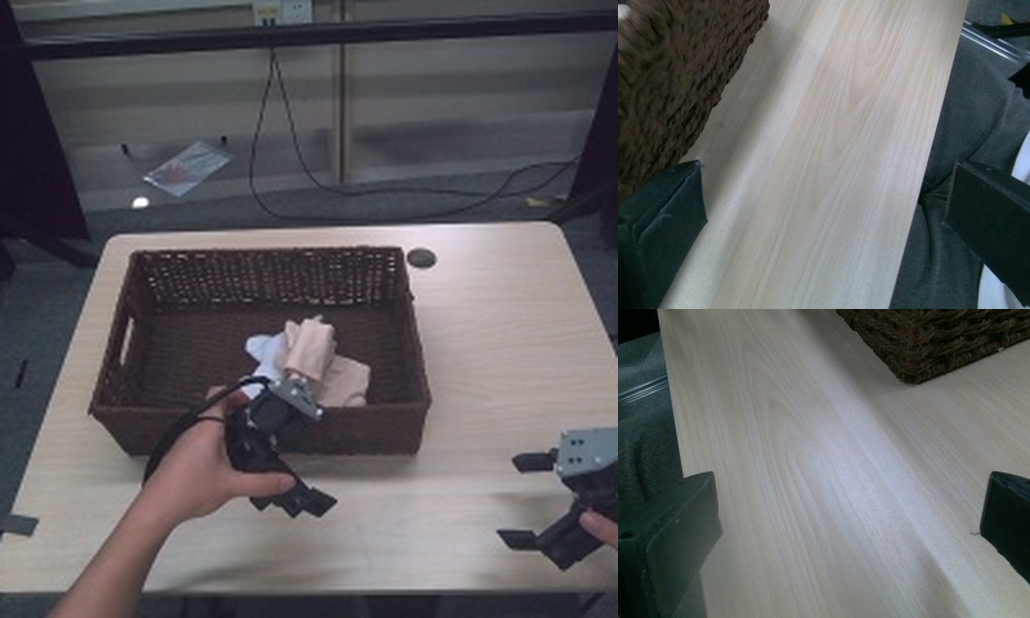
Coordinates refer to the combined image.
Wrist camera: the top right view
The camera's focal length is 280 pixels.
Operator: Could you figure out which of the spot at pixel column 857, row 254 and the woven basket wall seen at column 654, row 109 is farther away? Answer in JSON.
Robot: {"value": "spot at pixel column 857, row 254"}
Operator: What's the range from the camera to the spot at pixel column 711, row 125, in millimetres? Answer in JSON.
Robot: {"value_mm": 176}
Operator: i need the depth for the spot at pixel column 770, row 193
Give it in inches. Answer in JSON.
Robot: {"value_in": 7.0}
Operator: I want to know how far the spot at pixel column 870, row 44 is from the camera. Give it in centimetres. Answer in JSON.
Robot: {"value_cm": 23.3}
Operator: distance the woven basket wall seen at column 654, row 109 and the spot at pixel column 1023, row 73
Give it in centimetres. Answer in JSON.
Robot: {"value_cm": 52.1}
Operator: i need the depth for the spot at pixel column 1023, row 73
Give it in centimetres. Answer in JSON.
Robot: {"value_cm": 45.3}
